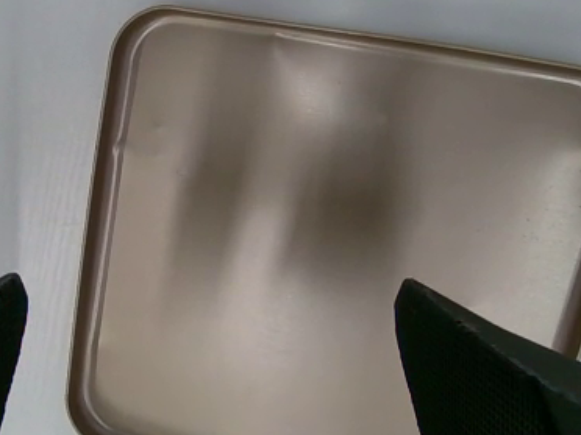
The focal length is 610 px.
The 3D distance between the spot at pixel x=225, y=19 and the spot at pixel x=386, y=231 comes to 9.9 centimetres.
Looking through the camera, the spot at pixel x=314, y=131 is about 22.9 centimetres away.
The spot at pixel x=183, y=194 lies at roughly 23.9 centimetres from the camera.
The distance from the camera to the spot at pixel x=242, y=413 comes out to 25.1 centimetres.
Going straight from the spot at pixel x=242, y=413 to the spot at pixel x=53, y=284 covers 9.7 centimetres.
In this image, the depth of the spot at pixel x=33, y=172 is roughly 24.8 centimetres.
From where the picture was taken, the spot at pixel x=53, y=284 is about 25.4 centimetres away.
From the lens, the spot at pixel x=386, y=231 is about 23.1 centimetres away.
